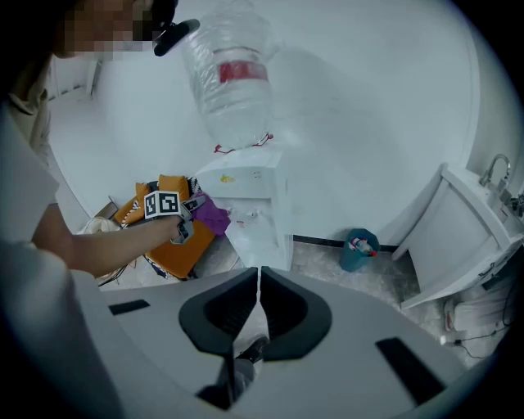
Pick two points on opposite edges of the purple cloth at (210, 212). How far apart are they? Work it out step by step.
True span ≈ 7.9 cm
Edge pixels: (203, 223), (215, 206)
Span in pixels = sqrt((215 - 203)^2 + (223 - 206)^2) = 21 px
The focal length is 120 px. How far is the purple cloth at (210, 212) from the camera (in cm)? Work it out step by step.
Depth = focal length * true span / span in pixels = 120 * 7.9 / 21 = 45.1 cm
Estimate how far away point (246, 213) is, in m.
0.495
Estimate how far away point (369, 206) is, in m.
0.619
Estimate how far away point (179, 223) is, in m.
0.328
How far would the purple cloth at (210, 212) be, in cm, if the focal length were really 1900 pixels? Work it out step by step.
Depth = focal length * true span / span in pixels = 1900 * 7.9 / 21 = 714.8 cm
